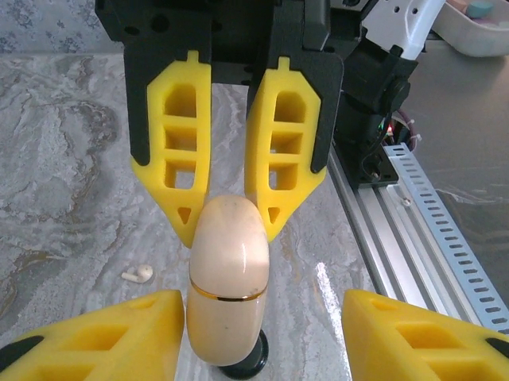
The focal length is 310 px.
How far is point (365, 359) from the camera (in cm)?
7.2
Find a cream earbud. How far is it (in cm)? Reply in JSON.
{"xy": [144, 271], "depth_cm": 31.9}
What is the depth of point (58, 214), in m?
0.35
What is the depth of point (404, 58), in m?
0.34
